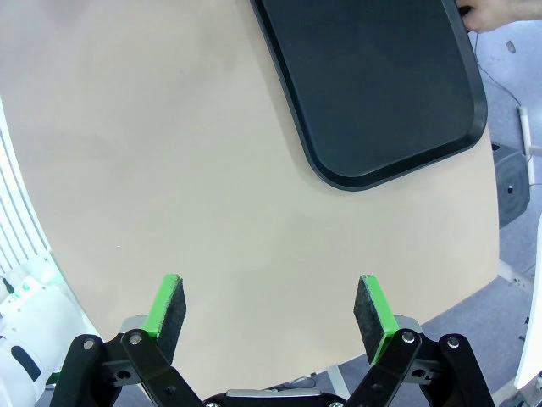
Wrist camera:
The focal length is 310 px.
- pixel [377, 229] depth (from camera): 35.7 cm
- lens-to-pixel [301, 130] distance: 30.6 cm
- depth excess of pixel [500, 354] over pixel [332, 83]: 138.6 cm
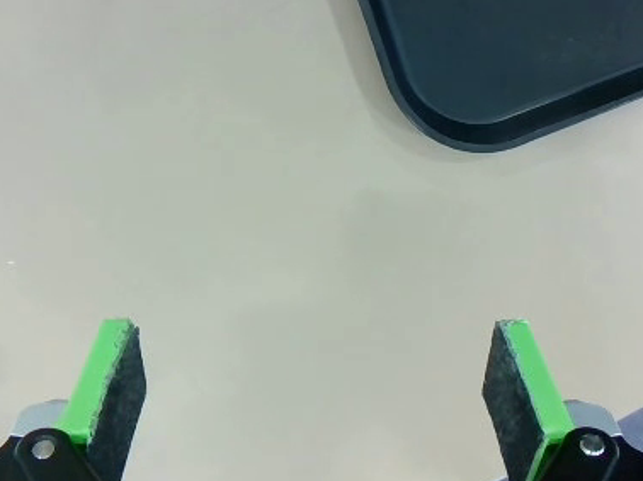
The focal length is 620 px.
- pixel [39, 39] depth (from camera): 28.8 cm
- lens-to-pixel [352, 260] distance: 35.0 cm
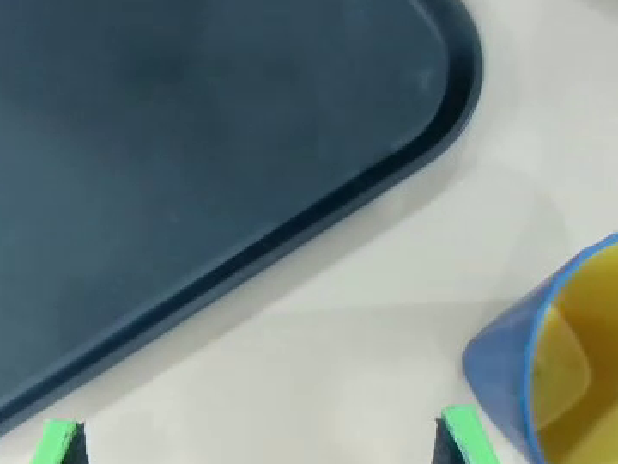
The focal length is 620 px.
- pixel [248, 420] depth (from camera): 25.8 cm
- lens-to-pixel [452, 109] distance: 26.6 cm
